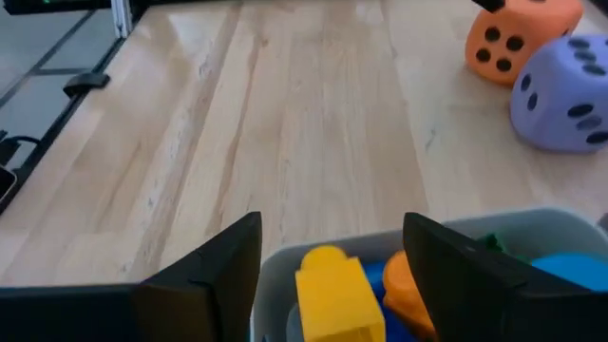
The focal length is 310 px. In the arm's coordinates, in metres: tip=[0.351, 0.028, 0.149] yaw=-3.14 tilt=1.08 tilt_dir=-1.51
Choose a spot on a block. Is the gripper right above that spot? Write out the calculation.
Block: at (340, 313)
Going straight down, the gripper lands at: (338, 274)
Error right in the image ~ 0.000 m
Error up in the image ~ -0.019 m
Image right, in the arm's axes = (cos(yaw), sin(yaw)) = (cos(-3.14), sin(-3.14)) = (-1.000, -0.002)
Image up, in the arm's axes = (-sin(yaw), cos(yaw)) = (0.002, -1.000)
Move = error right * image right + error up * image up = 0.000 * (-1.000, -0.002) + (-0.019) * (0.002, -1.000) = (0.000, 0.019) m
Goal = tip + move = (0.351, 0.028) + (0.000, 0.019) = (0.351, 0.047) m
Length of the move = sqrt(0.000**2 + 0.019**2) = 0.019 m
Lined up (within 0.02 m)? 0.019 < 0.02, so yes
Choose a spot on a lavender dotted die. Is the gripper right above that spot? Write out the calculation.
Lavender dotted die: at (590, 122)
Going straight down, the gripper lands at: (338, 274)
Error right in the image ~ 0.218 m
Error up in the image ~ 0.143 m
Image right, in the arm's axes = (cos(yaw), sin(yaw)) = (cos(-3.14), sin(-3.14)) = (-1.000, -0.002)
Image up, in the arm's axes = (-sin(yaw), cos(yaw)) = (0.002, -1.000)
Move = error right * image right + error up * image up = 0.218 * (-1.000, -0.002) + 0.143 * (0.002, -1.000) = (-0.218, -0.143) m
Goal = tip + move = (0.351, 0.028) + (-0.218, -0.143) = (0.133, -0.115) m
Length of the move = sqrt((-0.218)**2 + (-0.143)**2) = 0.261 m
Lined up (within 0.02 m)? 0.261 >= 0.02, so no
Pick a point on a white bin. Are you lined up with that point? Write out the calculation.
White bin: at (539, 232)
Going straight down, the gripper lands at: (338, 274)
Error right in the image ~ 0.124 m
Error up in the image ~ 0.038 m
Image right, in the arm's axes = (cos(yaw), sin(yaw)) = (cos(-3.14), sin(-3.14)) = (-1.000, -0.002)
Image up, in the arm's axes = (-sin(yaw), cos(yaw)) = (0.002, -1.000)
Move = error right * image right + error up * image up = 0.124 * (-1.000, -0.002) + 0.038 * (0.002, -1.000) = (-0.124, -0.038) m
Goal = tip + move = (0.351, 0.028) + (-0.124, -0.038) = (0.227, -0.010) m
Length of the move = sqrt((-0.124)**2 + (-0.038)**2) = 0.130 m
Lined up (within 0.02 m)? 0.130 >= 0.02, so no
